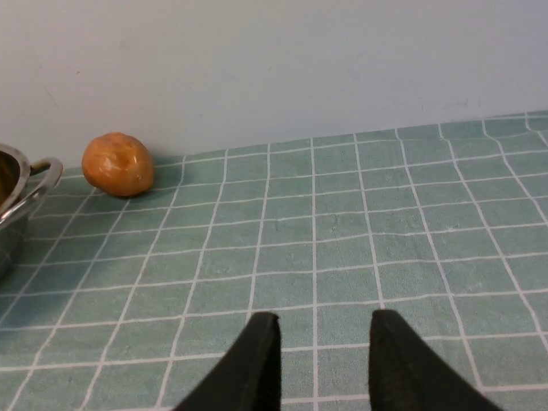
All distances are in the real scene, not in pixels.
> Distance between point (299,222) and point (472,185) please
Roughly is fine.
158 millimeters
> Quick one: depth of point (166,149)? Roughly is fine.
597 millimeters
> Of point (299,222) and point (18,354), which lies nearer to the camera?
point (18,354)
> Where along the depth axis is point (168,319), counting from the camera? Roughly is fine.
377 millimeters
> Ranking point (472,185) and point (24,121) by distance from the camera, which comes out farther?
point (24,121)
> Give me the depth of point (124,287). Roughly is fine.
418 millimeters
